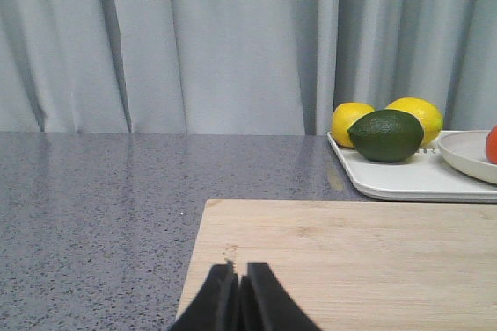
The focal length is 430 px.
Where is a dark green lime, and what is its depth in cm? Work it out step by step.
Location: (385, 135)
Endpoints: (378, 111), (395, 161)
Apparent size = √((395 − 378)² + (161 − 111)²) = 53 px
Physical size ≈ 6.5 cm
Distance from the camera = focal length × physical size ÷ apparent size = 430 × 6.5 ÷ 53 = 52.7 cm
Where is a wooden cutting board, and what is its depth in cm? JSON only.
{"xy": [411, 284], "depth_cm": 26.3}
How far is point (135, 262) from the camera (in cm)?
31.8
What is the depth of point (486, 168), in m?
0.449
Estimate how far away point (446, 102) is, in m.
0.702
